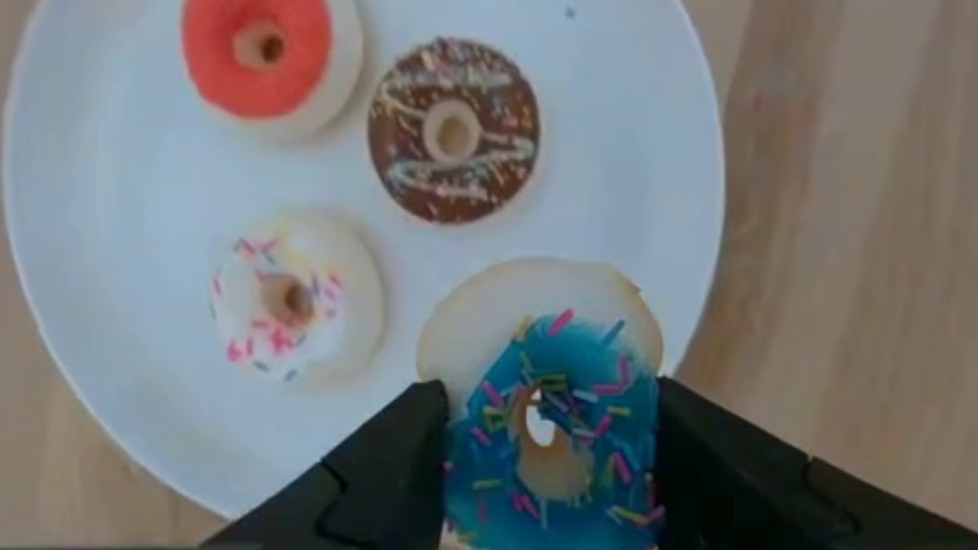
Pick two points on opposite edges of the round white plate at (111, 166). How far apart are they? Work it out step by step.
Physical size: about 20.1 cm
Opposite edges: (5, 205), (724, 205)
Size in pixels = 724 - 5 = 719 px
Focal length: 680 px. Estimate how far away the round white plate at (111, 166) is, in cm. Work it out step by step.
Depth = focal length * physical size / size in pixels = 680 * 20.1 / 719 = 19.0 cm
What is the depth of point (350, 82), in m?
0.183
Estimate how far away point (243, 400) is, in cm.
20.3
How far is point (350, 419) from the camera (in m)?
0.200
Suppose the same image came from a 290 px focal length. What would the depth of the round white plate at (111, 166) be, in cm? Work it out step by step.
Depth = focal length * physical size / size in pixels = 290 * 20.1 / 719 = 8.1 cm
